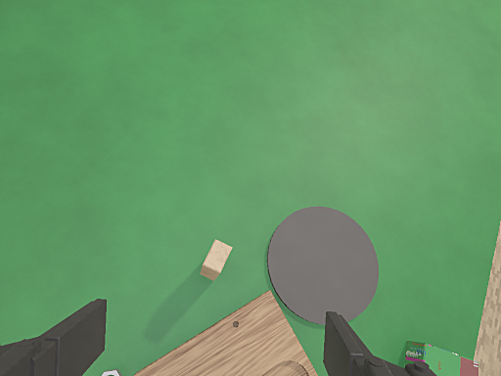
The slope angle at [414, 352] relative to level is 90°.
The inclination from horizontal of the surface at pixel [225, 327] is 0°.
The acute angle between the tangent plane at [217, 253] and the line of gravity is 90°.
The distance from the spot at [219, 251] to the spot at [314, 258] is 10 cm.
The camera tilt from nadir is 23°.
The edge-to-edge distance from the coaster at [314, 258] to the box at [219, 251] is 3 cm.
